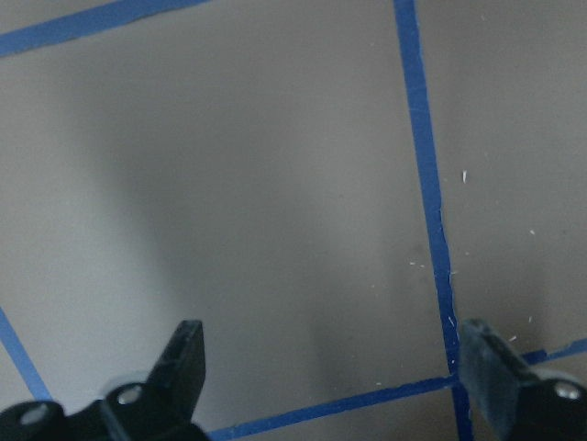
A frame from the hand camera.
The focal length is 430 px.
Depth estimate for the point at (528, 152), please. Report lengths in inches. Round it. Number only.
9
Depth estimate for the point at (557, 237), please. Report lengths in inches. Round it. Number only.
9
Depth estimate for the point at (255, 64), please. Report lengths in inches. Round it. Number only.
8
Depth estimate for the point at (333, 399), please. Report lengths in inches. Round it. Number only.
10
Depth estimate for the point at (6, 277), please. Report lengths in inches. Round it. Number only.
9
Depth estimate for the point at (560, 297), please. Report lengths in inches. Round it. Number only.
10
